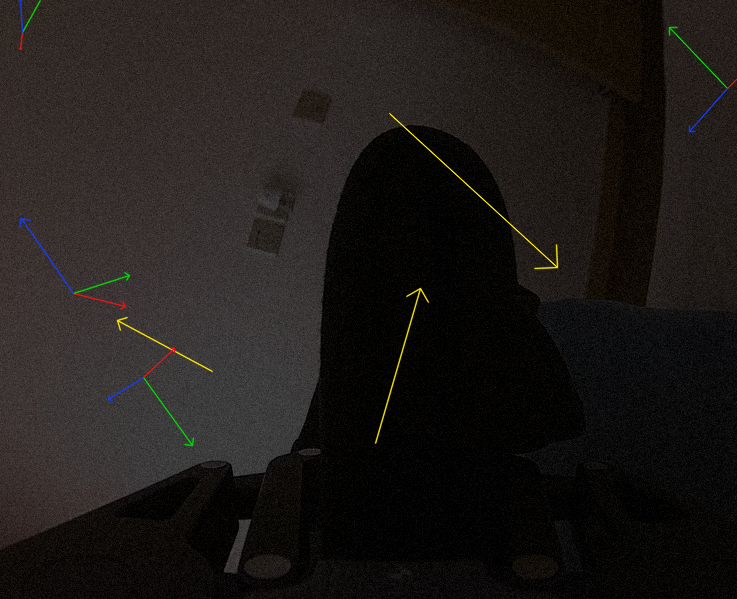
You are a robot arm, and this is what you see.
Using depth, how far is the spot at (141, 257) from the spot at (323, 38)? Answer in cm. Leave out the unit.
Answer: 83.8
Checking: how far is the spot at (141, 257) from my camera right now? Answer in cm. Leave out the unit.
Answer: 112.0
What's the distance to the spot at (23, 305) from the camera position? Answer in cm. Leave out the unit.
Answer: 102.0
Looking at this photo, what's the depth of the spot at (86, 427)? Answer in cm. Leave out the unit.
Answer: 106.1
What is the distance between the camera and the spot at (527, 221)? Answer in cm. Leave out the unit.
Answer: 132.8
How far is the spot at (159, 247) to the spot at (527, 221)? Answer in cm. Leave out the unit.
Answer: 108.2
